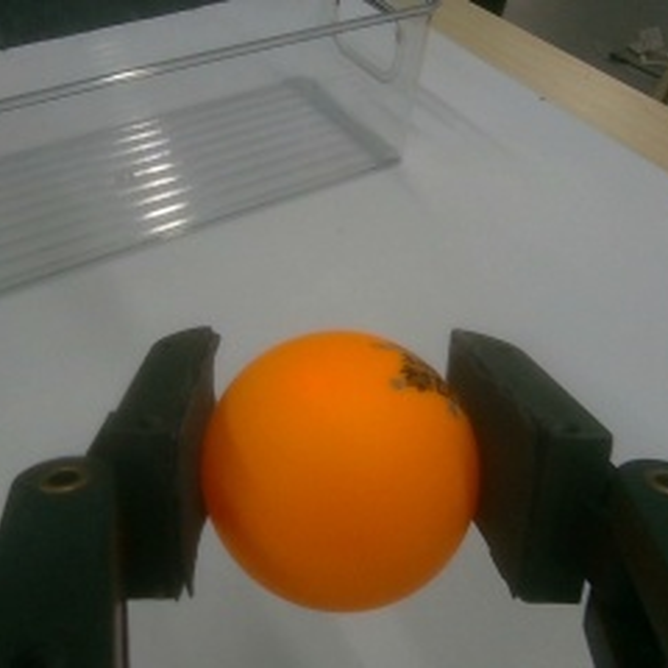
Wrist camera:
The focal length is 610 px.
(1) I'm about to grab the orange ball seen at x=338, y=449. How wide is it?
Options: 63 mm | 121 mm | 33 mm | 17 mm
Solution: 33 mm
(2) Could you estimate how far the orange ball seen at x=338, y=449 is from the camera?
Options: 15 mm | 64 mm | 7 mm | 31 mm
Solution: 64 mm
